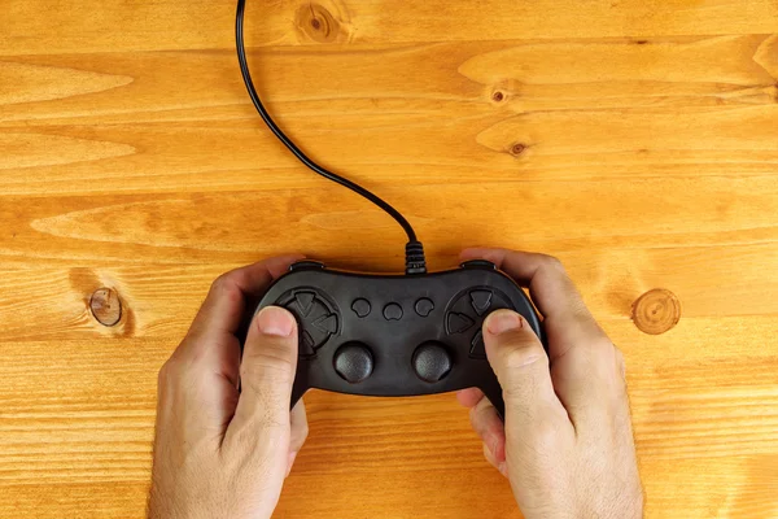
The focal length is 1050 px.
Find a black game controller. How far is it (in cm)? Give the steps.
Pixel: (397, 330)
Edge pixels: (257, 309), (542, 332)
Apparent size = sqrt((542 - 257)^2 + (332 - 309)^2) = 286 px
Actual size ≈ 14.3 cm
Depth = focal length * actual size / apparent size = 1050 * 14.3 / 286 = 52.5 cm
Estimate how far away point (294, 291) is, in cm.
52.4
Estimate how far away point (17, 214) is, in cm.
57.5
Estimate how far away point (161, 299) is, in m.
0.58
